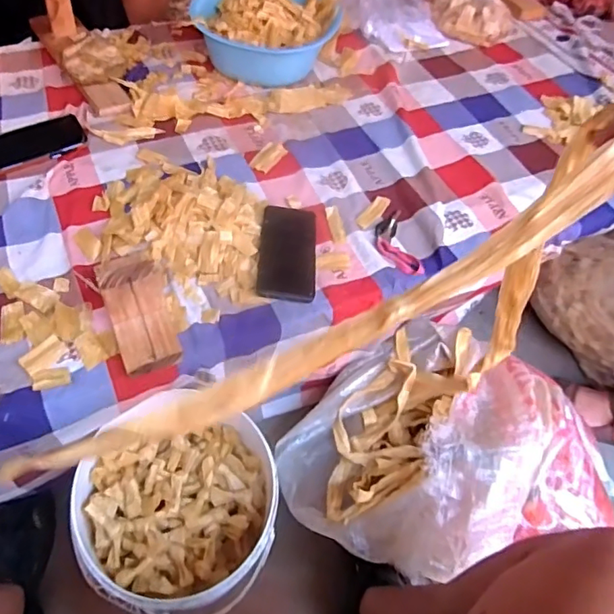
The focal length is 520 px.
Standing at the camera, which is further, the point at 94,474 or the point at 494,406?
the point at 494,406

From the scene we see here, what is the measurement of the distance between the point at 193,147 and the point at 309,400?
1.580ft

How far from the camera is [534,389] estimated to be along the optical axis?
77.3cm

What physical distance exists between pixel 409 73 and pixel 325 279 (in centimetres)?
52.5

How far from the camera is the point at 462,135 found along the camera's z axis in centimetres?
90.4

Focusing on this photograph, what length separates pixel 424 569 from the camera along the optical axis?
2.375 ft

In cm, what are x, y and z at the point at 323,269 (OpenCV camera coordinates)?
(2.0, -5.3, 71.4)

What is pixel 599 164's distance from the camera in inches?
13.00

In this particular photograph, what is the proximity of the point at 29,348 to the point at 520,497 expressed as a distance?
64.4 centimetres

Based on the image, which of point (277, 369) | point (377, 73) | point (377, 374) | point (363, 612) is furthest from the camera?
point (377, 73)

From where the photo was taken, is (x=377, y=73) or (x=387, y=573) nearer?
(x=387, y=573)

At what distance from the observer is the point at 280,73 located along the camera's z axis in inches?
34.95

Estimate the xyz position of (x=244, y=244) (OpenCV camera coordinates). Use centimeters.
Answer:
(-8.7, -8.6, 70.4)

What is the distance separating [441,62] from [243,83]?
1.339 ft

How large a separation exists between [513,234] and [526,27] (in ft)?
3.25

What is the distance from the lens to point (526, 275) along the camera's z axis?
22.42 inches

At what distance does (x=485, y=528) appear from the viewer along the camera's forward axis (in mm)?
711

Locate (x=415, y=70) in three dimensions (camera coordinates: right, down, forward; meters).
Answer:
(0.208, -0.460, 0.997)

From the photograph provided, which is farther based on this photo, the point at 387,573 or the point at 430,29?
the point at 430,29

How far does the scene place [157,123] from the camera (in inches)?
32.94

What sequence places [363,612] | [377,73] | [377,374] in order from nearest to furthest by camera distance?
[363,612] < [377,374] < [377,73]

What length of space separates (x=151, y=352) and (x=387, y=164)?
489 mm

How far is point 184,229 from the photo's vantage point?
2.298 ft
